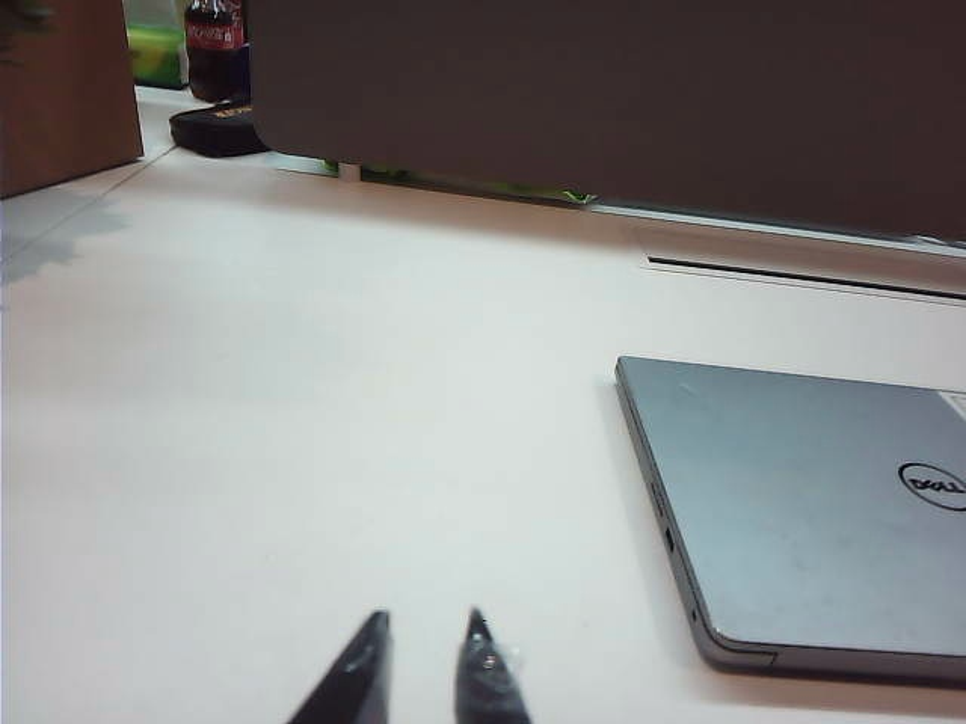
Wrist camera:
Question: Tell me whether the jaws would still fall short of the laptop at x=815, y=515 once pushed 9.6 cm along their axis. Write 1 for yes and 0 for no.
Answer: 1

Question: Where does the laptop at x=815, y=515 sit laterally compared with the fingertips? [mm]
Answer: 170 mm right

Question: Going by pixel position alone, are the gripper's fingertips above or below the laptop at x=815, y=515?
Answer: below

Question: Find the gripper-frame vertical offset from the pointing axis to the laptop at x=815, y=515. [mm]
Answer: 158 mm down

